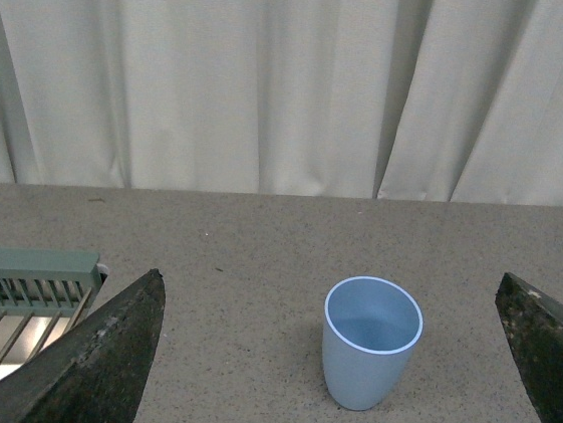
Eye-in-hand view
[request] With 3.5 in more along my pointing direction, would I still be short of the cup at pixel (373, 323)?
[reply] Yes
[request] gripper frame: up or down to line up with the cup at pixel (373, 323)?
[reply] For pointing at the cup at pixel (373, 323), the required vertical shift in the gripper frame is down.
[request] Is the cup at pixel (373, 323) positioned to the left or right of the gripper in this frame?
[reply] The lateral correction needed for the cup at pixel (373, 323) is to the right.
